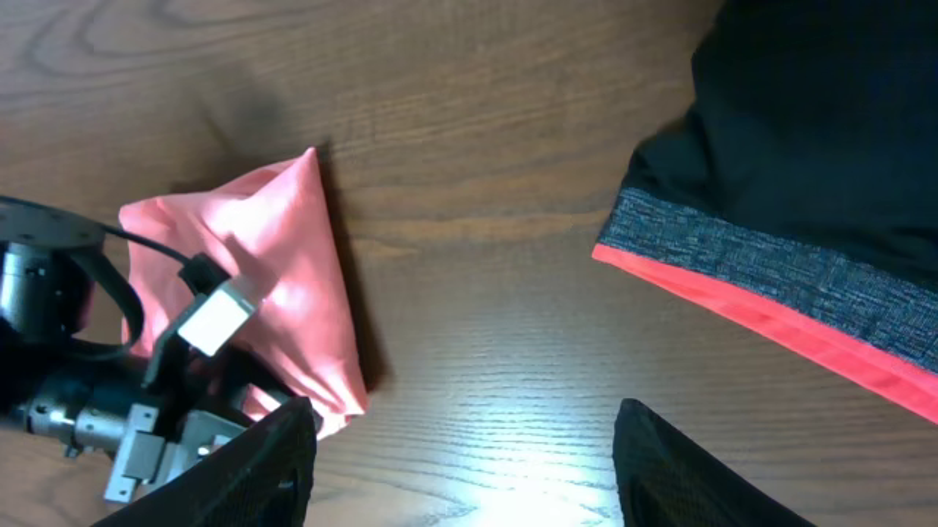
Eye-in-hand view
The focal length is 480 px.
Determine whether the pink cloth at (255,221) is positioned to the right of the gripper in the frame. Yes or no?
no

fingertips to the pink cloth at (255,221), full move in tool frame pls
5.9 inches to the left; 1.7 inches down; 9.7 inches forward

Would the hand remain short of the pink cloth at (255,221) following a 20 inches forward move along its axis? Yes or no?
no

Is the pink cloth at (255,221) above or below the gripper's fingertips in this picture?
above

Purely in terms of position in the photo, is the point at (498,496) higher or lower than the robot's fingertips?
lower

